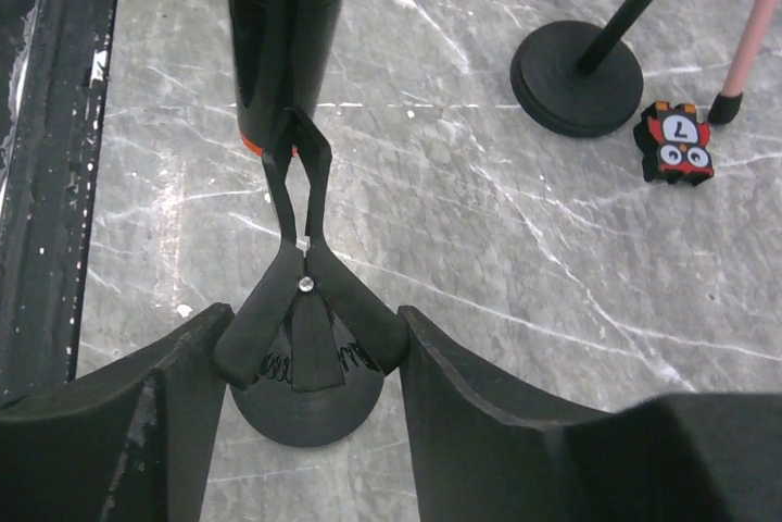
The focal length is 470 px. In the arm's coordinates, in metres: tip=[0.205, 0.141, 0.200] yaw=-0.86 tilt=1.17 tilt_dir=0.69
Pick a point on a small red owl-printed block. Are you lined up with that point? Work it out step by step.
Small red owl-printed block: pixel (671, 133)
Going straight down, the gripper lands at: (311, 318)
Gap right in the picture ≈ 0.303 m
Gap up in the picture ≈ 0.193 m
Picture right, in the arm's axes = (cos(yaw), sin(yaw)) = (cos(-0.86), sin(-0.86)) = (0.652, -0.758)
Picture up, in the arm's axes = (-sin(yaw), cos(yaw)) = (0.758, 0.652)
Move = gap right × picture right + gap up × picture up = 0.303 × (0.652, -0.758) + 0.193 × (0.758, 0.652) = (0.344, -0.104) m
Goal = tip + move = (0.205, 0.141) + (0.344, -0.104) = (0.549, 0.037) m
Distance to move = √(0.344² + (-0.104)²) = 0.359 m
Lined up (within 0.02 m)? 0.359 ≥ 0.02, so no
